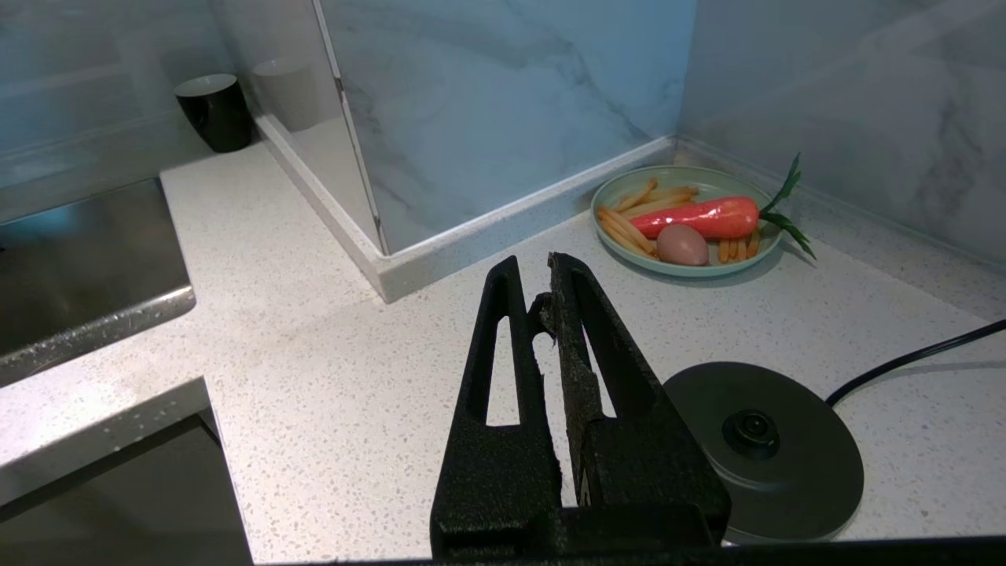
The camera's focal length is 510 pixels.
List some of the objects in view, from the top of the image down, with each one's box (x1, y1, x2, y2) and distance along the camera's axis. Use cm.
1. black mug: [174, 74, 254, 153], 74.7 cm
2. red carrot toy: [630, 153, 816, 259], 50.6 cm
3. green plate: [591, 166, 780, 277], 60.1 cm
4. stainless steel sink: [0, 179, 196, 387], 79.3 cm
5. brown egg: [656, 225, 709, 266], 49.3 cm
6. black kettle base: [663, 362, 864, 544], 33.9 cm

